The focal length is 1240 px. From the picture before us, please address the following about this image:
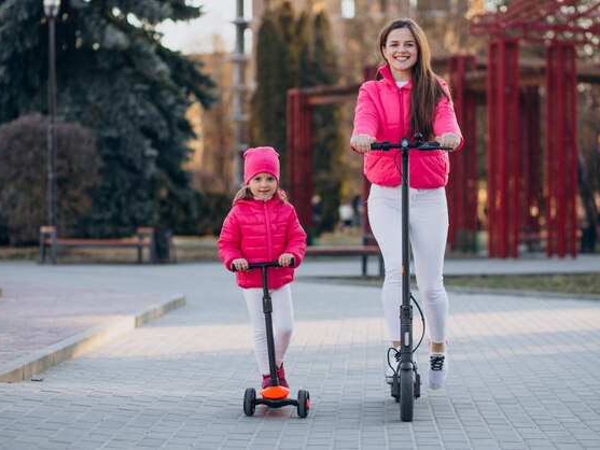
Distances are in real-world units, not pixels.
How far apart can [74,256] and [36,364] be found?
22.7 meters

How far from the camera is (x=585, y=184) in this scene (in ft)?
136

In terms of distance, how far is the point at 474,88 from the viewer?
1266 inches

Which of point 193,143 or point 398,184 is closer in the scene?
point 398,184

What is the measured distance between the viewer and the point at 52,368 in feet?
29.0

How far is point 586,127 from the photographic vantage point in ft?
141

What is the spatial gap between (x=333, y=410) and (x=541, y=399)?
1.33 meters

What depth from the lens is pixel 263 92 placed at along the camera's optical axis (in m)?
56.6

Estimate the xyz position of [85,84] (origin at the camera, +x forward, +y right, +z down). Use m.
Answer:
(33.77, -5.83, -3.82)

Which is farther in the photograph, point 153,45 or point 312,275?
point 153,45

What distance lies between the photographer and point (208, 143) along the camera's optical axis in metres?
75.0

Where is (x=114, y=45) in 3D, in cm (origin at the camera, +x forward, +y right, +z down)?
(3225, -481, -465)

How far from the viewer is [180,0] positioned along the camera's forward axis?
113ft

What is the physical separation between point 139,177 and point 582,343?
2481 cm

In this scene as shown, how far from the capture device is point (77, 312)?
12655 millimetres

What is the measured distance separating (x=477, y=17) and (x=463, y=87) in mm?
3121

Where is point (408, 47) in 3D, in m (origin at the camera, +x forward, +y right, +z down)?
(6.81, 0.60, -0.97)

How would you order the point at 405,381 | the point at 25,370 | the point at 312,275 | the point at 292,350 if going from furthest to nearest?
the point at 312,275, the point at 292,350, the point at 25,370, the point at 405,381

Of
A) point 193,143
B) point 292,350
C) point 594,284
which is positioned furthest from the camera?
point 193,143

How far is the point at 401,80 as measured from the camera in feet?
22.5

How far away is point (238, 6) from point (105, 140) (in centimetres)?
4733

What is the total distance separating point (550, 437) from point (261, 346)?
5.45 ft

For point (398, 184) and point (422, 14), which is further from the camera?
point (422, 14)
